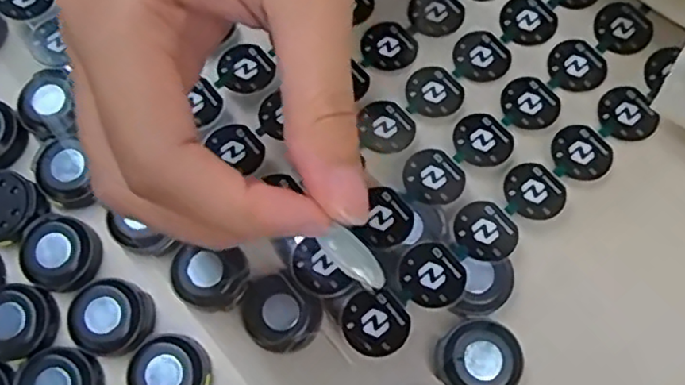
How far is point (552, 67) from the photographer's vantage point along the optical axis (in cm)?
26.7

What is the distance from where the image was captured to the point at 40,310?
0.237m

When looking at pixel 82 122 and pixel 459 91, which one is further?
pixel 459 91

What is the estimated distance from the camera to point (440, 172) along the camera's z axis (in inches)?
9.72

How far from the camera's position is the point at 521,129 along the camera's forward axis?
0.844 ft

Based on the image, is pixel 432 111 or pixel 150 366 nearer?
pixel 150 366

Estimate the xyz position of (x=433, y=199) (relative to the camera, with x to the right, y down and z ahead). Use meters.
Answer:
(0.035, 0.003, 0.242)

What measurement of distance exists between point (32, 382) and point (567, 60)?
248 millimetres

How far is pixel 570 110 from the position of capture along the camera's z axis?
0.260m

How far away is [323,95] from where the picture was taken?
15.5 centimetres

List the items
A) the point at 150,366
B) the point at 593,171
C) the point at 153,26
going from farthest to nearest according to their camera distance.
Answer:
the point at 593,171 → the point at 150,366 → the point at 153,26

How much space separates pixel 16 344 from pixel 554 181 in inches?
8.52

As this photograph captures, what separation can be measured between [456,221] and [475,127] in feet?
0.142

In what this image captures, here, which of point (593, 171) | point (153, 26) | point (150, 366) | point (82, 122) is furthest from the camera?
point (593, 171)

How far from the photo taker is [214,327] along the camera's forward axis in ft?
0.793

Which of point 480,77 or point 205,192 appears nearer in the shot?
point 205,192

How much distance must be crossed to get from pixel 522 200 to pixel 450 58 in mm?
70

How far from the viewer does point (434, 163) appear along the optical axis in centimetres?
24.8

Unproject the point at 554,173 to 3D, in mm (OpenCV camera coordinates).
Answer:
(84, -8, 250)

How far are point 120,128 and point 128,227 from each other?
0.385 ft

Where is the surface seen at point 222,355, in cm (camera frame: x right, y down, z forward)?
(-4.6, 6.3, 23.9)

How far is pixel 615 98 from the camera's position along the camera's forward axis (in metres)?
0.262

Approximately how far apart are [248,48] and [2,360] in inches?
6.15
